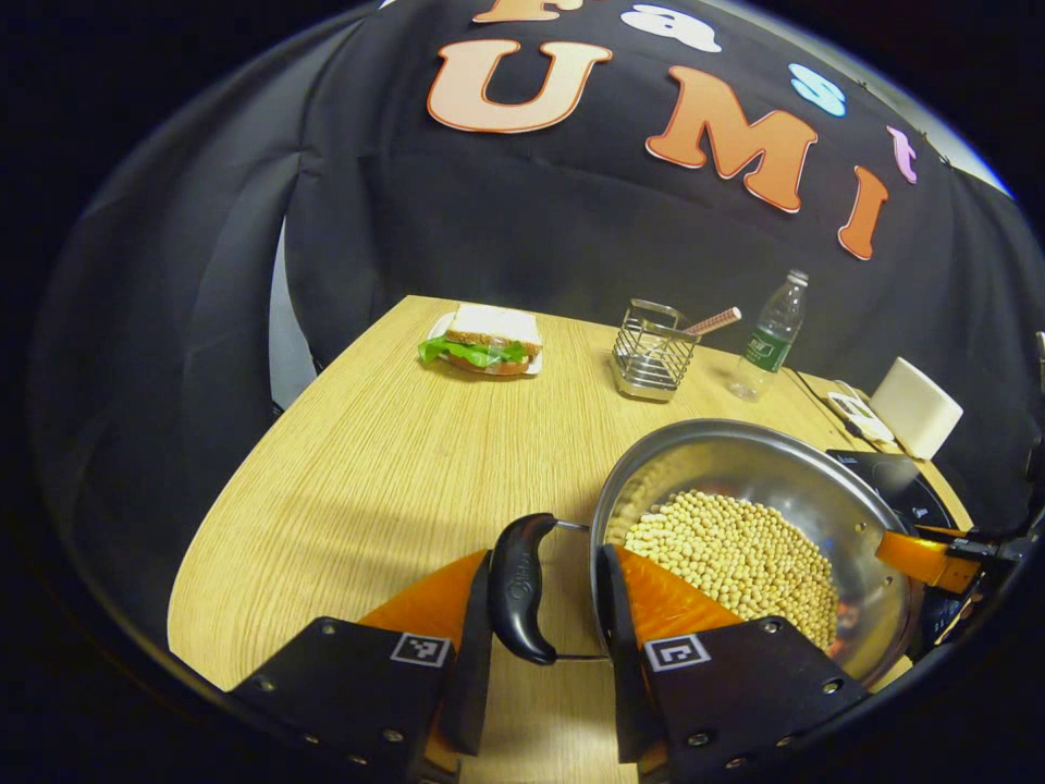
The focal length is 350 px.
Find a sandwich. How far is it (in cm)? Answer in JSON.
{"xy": [491, 341], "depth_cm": 34.0}
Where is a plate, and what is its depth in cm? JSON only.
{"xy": [535, 366], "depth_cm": 37.9}
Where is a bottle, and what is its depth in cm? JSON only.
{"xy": [782, 317], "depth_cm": 38.9}
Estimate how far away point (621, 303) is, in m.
0.65
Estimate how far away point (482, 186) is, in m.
0.50
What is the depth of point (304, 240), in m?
0.46
